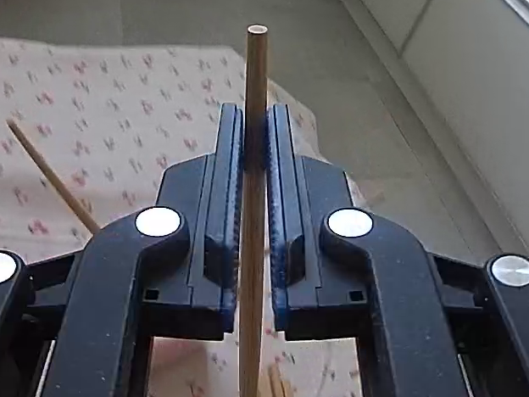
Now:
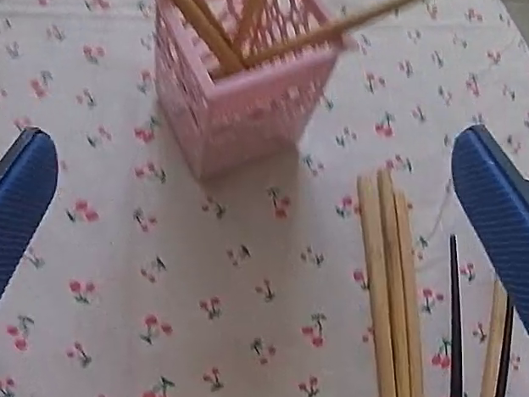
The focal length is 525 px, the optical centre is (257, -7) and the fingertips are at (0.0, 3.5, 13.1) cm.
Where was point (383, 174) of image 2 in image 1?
[273, 367]
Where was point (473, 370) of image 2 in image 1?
out of view
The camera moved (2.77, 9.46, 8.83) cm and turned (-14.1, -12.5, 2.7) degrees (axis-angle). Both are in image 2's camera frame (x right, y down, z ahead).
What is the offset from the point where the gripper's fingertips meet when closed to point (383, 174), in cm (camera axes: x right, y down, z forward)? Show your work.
Same point in image 1: (273, 367)
Lens distortion: too large to triangulate
Estimated depth ≈ 30.1 cm
Right of the camera ≈ 7.7 cm
Down from the camera ≈ 11.0 cm
Offset = (right, down, depth) - fingertips = (7.7, 11.0, 30.1) - (0.0, 3.5, 13.1) = (7.7, 7.5, 17.0) cm
Would the fingertips close on that exact spot? no
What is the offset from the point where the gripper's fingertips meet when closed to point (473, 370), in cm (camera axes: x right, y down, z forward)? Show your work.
Same point in image 1: out of view, so can't triangulate
Estimated depth ≈ 21.8 cm
Right of the camera ≈ 12.1 cm
Down from the camera ≈ 21.0 cm
Offset = (right, down, depth) - fingertips = (12.1, 21.0, 21.8) - (0.0, 3.5, 13.1) = (12.1, 17.5, 8.7) cm
Would the fingertips close on that exact spot? no
